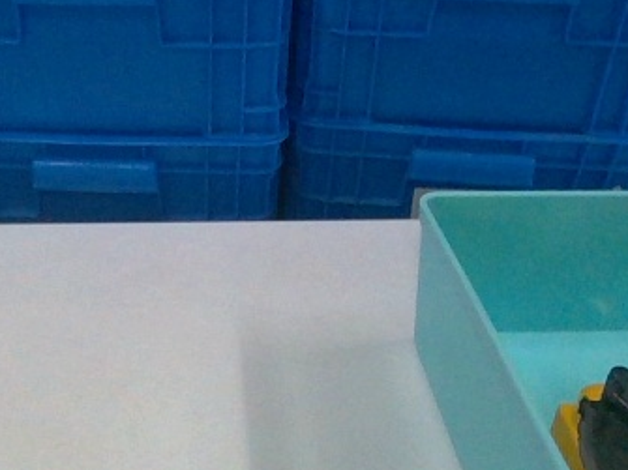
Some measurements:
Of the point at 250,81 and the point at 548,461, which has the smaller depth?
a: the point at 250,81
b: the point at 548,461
b: the point at 548,461
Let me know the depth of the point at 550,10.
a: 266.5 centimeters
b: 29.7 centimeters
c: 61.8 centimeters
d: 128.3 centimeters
c: 61.8 centimeters
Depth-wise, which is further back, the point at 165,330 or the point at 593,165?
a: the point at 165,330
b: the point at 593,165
b: the point at 593,165
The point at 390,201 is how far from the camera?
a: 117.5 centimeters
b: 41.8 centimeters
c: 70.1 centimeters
c: 70.1 centimeters
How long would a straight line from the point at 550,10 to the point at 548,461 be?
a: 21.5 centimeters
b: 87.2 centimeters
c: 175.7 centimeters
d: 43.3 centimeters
d: 43.3 centimeters
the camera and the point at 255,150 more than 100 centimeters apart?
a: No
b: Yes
a: No
